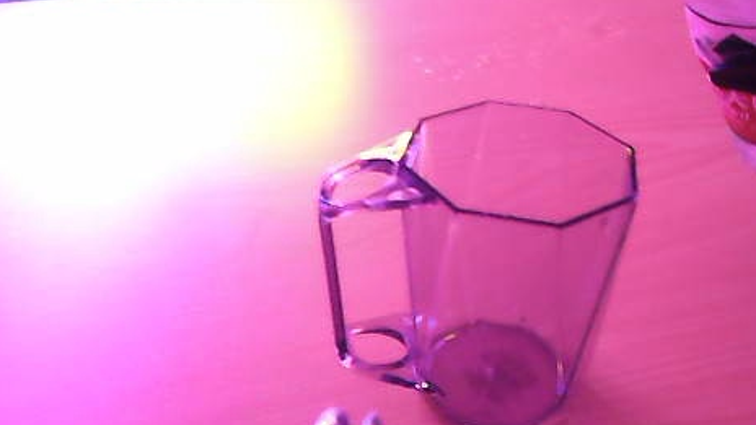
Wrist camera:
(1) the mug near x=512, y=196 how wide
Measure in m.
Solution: 0.098 m.
